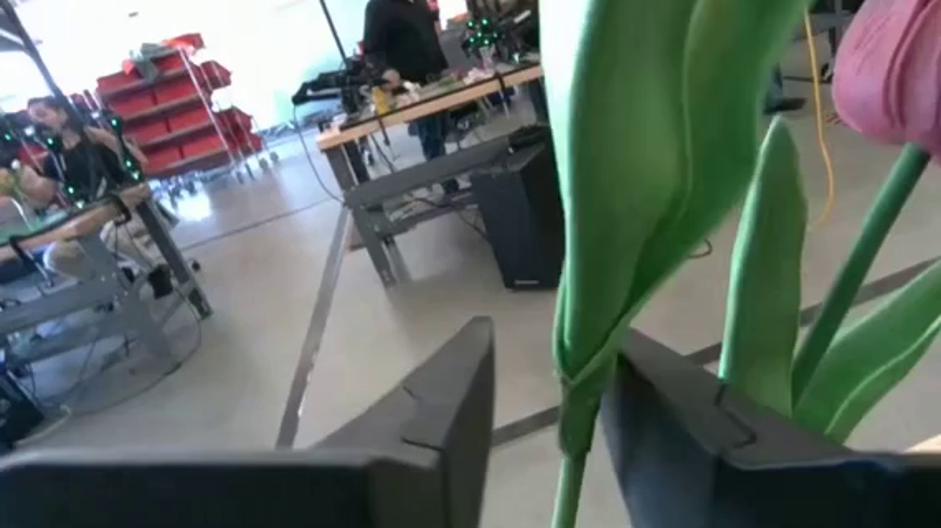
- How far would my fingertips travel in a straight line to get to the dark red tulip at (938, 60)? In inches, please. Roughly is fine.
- 3in
